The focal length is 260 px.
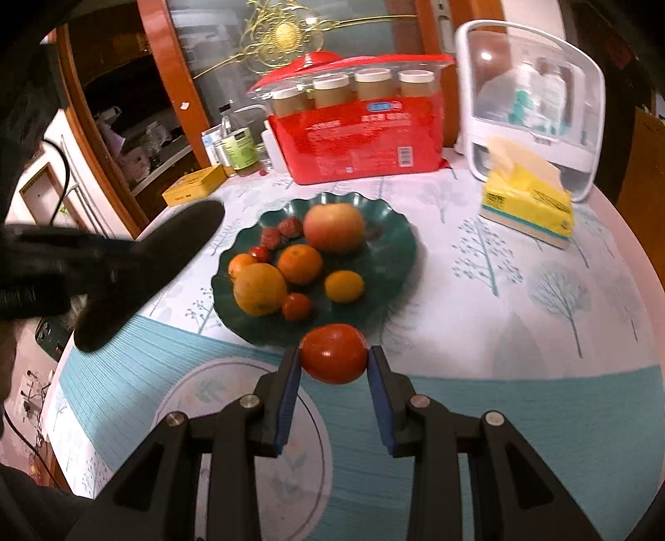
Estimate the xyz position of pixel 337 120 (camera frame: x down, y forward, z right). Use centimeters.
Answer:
(-25.4, 33.1, 0.7)

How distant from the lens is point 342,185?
1.385 feet

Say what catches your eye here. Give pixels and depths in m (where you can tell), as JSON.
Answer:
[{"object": "tomato", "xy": [333, 354], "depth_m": 0.110}, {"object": "bench", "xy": [520, 291], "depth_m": 0.212}, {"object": "red package", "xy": [358, 133], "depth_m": 0.348}, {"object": "white case", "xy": [532, 96]}, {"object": "green plate", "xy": [399, 250], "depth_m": 0.263}, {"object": "yellow tissue pack", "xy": [526, 204], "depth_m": 0.234}]

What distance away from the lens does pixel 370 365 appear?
109 millimetres

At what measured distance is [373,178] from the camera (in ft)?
1.36

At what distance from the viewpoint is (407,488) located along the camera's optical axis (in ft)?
0.44

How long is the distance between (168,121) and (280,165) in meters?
1.87

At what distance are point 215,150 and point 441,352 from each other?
678 mm

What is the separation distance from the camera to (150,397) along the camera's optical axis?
0.724 feet

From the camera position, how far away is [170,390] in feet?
0.74

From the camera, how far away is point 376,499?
13.3cm

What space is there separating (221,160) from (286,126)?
336 mm

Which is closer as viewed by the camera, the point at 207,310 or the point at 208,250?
the point at 207,310

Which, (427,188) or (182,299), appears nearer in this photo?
(182,299)

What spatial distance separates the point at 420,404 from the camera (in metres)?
0.07

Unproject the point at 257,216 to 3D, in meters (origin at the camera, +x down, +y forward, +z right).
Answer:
(-0.121, 0.415, -0.132)

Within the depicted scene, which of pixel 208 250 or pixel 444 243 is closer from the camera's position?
pixel 444 243

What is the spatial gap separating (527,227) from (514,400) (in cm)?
22.1
